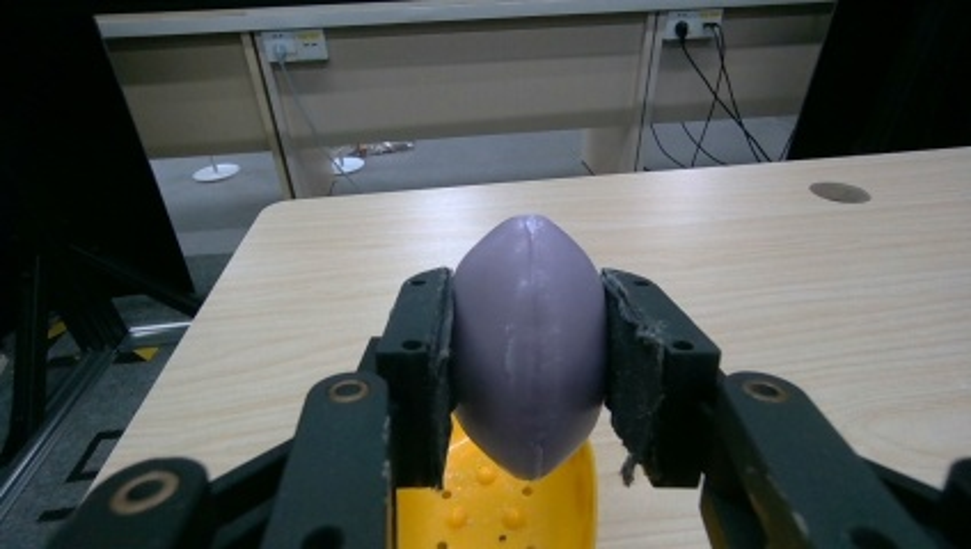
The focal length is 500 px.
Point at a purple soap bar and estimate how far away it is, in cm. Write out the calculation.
Position in the image: (530, 309)
Edges: (530, 216), (530, 479)
Span in pixels = 479 − 216 = 263 px
True span ≈ 4.8 cm
Distance from the camera = focal length × true span / span in pixels = 500 × 4.8 / 263 = 9.1 cm
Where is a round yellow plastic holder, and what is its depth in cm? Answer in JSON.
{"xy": [493, 508], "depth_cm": 18.3}
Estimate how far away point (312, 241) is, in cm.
41.8
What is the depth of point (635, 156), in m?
2.025
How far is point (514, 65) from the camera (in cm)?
178.5
